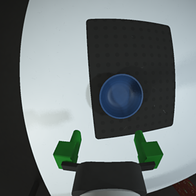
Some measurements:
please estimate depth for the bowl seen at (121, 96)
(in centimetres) 25.8 centimetres.
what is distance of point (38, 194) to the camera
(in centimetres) 122.7 centimetres.
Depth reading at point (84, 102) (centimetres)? 25.9 centimetres.
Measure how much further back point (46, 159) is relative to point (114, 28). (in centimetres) 4.5 centimetres.
